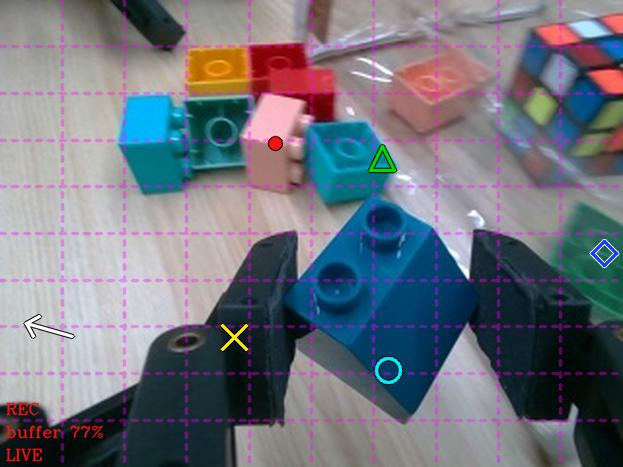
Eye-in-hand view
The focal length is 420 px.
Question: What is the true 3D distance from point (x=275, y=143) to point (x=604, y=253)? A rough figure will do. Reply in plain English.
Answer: Measured in 3D, the distance from point (x=275, y=143) to point (x=604, y=253) is 5 inches.

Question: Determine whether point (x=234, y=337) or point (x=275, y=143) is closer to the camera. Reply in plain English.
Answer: Between point (x=275, y=143) and point (x=234, y=337), the nearer to the camera turns out to be point (x=234, y=337).

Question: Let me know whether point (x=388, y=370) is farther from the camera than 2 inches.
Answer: Yep

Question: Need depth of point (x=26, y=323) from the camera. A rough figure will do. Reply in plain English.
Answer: From where the picture was taken, point (x=26, y=323) is about 7 inches away.

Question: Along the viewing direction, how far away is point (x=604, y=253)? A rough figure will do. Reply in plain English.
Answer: From the viewpoint of this photo, point (x=604, y=253) is 6 inches away.

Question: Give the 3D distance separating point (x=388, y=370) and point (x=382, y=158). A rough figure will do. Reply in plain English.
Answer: The 3D distance between point (x=388, y=370) and point (x=382, y=158) comes to 5 inches.

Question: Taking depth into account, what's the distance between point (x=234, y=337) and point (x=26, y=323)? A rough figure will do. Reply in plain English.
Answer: distance from point (x=234, y=337) to point (x=26, y=323) is roughly 5 inches

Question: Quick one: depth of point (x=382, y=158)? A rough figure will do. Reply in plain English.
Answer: Point (x=382, y=158) appears at a camera distance of 7 inches.

